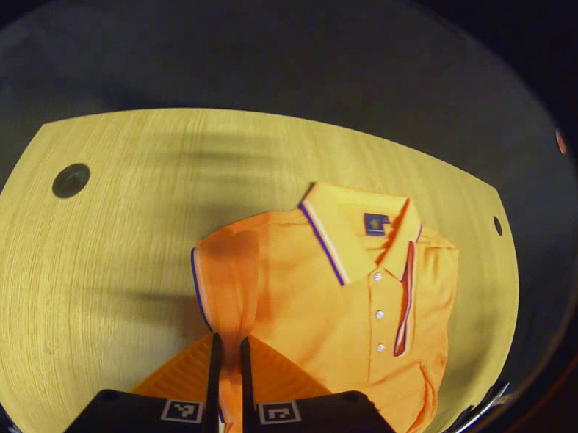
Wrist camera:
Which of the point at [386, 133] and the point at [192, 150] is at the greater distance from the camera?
point at [386, 133]
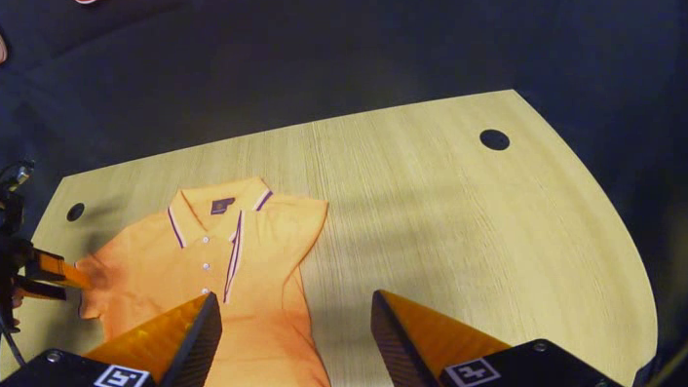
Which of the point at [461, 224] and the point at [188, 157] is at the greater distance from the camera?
point at [188, 157]
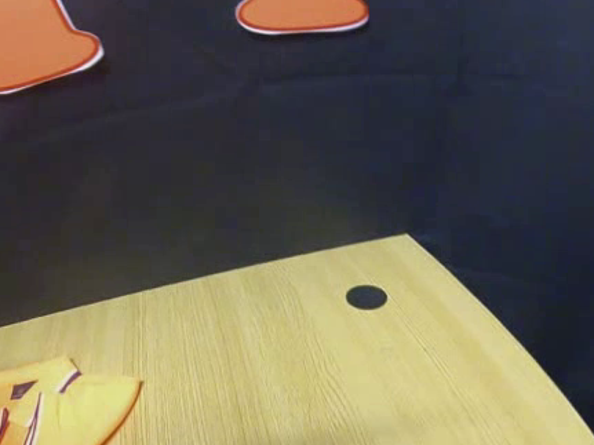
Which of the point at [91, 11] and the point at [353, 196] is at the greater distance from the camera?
point at [353, 196]
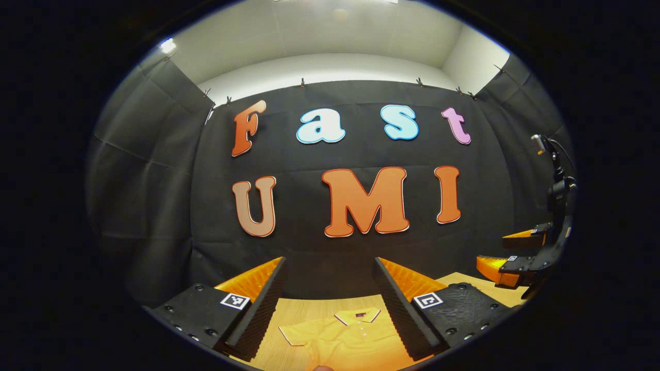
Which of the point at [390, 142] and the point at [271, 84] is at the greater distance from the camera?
point at [271, 84]
